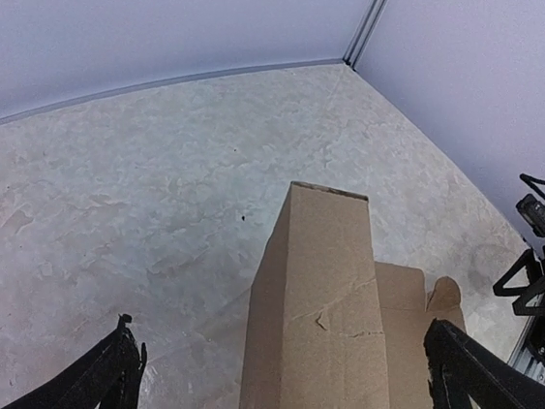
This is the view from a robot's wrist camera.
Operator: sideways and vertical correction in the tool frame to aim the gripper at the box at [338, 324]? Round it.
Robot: right: 3 cm and down: 6 cm
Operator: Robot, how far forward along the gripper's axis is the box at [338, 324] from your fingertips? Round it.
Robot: 6 cm
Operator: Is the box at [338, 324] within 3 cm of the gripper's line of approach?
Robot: nope
